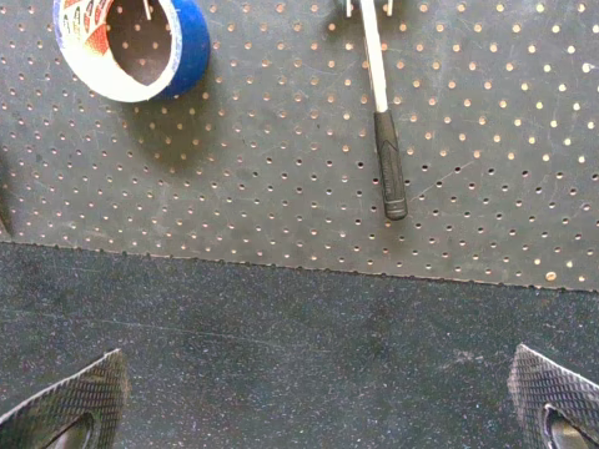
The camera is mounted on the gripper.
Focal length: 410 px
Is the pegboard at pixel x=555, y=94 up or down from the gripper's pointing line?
Shift up.
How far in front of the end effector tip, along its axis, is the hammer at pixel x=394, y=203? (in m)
Around 0.224 m forward.
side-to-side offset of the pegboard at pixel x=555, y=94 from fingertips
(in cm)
Roughly 16.5 cm to the right.
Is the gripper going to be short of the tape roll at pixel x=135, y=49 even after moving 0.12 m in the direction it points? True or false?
True.
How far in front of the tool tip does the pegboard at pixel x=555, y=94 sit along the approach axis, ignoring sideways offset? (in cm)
23.3 cm along the approach axis.
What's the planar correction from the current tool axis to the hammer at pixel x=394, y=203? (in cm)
It's 5.5 cm to the right and 6.3 cm down.
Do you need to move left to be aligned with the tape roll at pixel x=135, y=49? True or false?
True.
